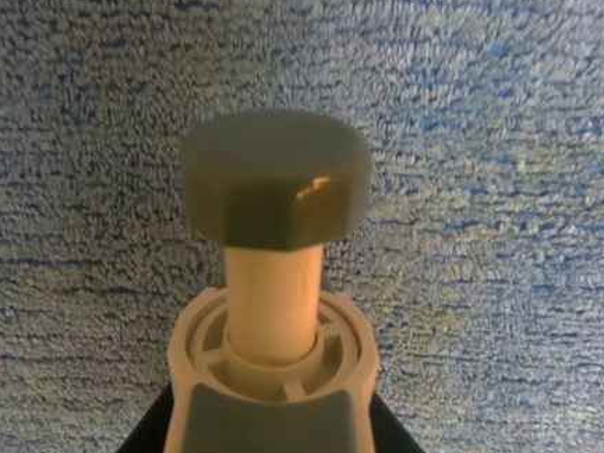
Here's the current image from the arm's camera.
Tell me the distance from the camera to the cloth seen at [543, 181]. roughly 10.1 centimeters
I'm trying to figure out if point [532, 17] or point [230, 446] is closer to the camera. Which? point [230, 446]
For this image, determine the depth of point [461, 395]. roughly 12.1 centimeters
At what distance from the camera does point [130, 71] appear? roughly 8.7 centimeters
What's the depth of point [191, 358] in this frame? roughly 8.1 centimeters
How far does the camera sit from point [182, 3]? roughly 8.4 centimeters
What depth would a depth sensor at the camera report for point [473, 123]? roughly 9.6 centimeters
